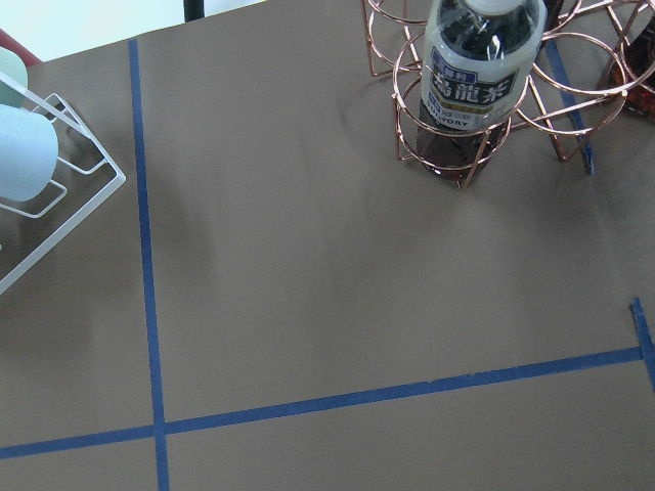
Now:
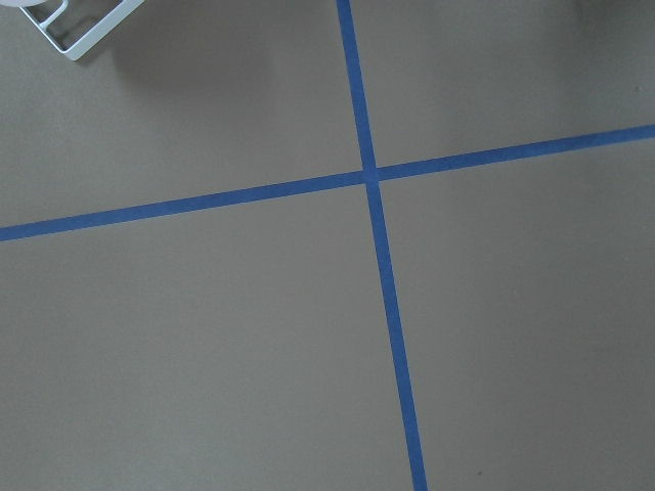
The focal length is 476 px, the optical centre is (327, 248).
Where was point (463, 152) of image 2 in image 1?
[235, 410]
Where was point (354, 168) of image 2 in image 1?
[147, 422]
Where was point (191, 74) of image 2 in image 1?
[35, 342]
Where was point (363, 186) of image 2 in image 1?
[153, 439]
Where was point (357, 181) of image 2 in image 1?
[148, 434]
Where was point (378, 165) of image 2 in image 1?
[166, 420]
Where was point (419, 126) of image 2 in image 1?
[200, 386]
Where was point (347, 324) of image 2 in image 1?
out of view
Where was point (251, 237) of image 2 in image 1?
[63, 482]
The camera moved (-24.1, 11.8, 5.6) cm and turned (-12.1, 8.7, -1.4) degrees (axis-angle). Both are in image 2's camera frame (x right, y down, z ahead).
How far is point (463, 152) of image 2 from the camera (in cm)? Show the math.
In image 1: (235, 410)
Lens distortion: small
Corrected for the turn = (235, 410) rotated by (12.1, -8.7, 1.4) degrees = (161, 305)
Shift in x = 161 - 463 = -302 px
Pixels from centre = 161 - 327 = -166 px
Depth = (focal length * move right - pixels from centre * move ahead) / shift = (476 * (-24.1) - (-166) * 5.6) / (-302) = (-11471.6 - (-929.6)) / (-302) = -10542 / (-302) = 34.9 cm
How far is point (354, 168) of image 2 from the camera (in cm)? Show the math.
In image 1: (147, 422)
Lens distortion: small
Corrected for the turn = (147, 422) rotated by (12.1, -8.7, 1.4) degrees = (68, 317)
Shift in x = 68 - 354 = -286 px
Pixels from centre = 68 - 327 = -259 px
Depth = (focal length * move right - pixels from centre * move ahead) / shift = (476 * (-24.1) - (-259) * 5.6) / (-286) = (-11471.6 - (-1450.4)) / (-286) = -10021.2 / (-286) = 35.0 cm
